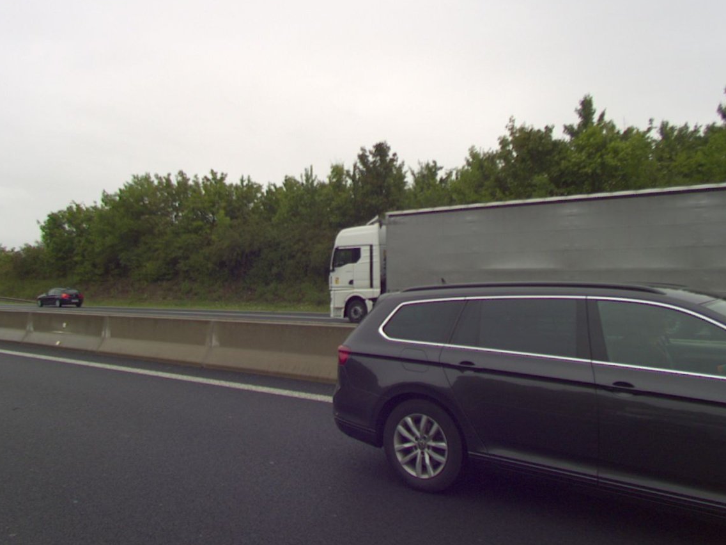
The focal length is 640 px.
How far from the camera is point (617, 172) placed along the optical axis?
33481 mm

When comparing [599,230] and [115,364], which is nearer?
[115,364]

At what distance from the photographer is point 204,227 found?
52.0m

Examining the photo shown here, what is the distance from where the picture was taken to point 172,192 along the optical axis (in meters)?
53.2

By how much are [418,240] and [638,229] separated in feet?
23.5

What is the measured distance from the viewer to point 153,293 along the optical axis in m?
50.4

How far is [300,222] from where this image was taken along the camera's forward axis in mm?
46027

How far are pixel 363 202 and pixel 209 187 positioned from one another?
1777 centimetres

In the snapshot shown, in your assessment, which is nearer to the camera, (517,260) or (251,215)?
(517,260)

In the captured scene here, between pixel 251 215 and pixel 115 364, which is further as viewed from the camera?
pixel 251 215

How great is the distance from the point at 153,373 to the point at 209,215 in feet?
137

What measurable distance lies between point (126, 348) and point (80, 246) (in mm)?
52486

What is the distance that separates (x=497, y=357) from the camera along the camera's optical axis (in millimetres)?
4191

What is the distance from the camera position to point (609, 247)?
61.9 feet

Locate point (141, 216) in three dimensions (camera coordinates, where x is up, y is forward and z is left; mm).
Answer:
(4986, 57055, 20344)

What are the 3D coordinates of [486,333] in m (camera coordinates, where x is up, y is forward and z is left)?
(-0.39, 4.32, -0.81)

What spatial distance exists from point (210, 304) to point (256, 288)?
3.69 metres

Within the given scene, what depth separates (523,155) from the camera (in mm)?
35993

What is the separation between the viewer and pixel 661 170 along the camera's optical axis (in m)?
38.9

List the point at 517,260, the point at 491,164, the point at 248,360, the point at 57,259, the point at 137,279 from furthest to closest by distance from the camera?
the point at 57,259, the point at 137,279, the point at 491,164, the point at 517,260, the point at 248,360

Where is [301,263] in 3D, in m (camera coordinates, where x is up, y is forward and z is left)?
(0.55, 41.46, 4.04)

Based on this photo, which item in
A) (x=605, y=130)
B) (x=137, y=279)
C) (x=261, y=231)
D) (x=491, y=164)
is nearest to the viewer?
(x=605, y=130)

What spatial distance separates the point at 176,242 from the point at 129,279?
691 centimetres
